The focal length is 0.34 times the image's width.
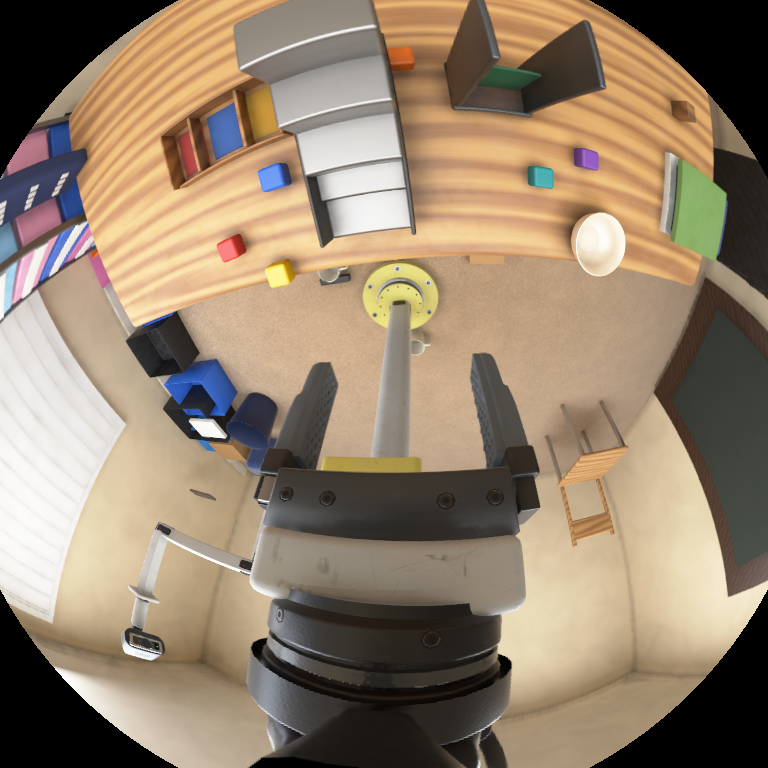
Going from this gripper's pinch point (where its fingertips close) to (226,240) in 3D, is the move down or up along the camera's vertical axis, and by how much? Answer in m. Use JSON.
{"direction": "up", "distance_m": 0.245}

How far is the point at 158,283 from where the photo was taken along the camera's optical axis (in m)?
0.44

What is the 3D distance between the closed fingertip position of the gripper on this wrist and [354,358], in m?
1.42

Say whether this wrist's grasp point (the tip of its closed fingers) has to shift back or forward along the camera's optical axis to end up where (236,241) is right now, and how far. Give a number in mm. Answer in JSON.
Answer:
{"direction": "forward", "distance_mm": 236}

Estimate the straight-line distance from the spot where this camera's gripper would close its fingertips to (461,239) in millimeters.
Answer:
355

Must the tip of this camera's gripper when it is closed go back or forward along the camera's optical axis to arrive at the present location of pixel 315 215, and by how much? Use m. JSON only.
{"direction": "forward", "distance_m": 0.145}

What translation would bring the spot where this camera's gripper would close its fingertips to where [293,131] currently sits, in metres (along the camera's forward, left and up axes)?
(0.050, 0.108, 0.270)

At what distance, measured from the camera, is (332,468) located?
38.7cm

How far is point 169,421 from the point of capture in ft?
5.99

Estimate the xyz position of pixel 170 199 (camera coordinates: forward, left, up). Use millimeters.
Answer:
(306, 428, 370)

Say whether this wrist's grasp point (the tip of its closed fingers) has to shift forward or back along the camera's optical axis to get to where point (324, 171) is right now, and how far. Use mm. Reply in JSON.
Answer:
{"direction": "forward", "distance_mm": 102}

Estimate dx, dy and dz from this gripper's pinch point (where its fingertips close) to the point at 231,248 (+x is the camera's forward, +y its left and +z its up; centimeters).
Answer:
(23.5, 27.7, 23.1)

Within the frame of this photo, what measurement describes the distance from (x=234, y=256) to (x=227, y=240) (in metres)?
0.03

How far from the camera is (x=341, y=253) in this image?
0.41 m

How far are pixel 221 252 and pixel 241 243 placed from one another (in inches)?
1.59

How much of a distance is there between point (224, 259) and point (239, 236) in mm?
50

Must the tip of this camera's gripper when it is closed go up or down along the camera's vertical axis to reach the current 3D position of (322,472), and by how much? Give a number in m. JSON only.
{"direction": "down", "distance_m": 0.033}

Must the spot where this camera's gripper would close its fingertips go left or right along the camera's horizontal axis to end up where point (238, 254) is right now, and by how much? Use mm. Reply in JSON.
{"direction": "left", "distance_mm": 267}

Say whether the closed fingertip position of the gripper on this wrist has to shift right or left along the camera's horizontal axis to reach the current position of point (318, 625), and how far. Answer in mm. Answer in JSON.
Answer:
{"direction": "left", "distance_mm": 21}

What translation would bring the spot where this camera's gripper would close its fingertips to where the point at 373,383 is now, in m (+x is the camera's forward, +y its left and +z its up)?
(1.533, 0.075, -0.004)
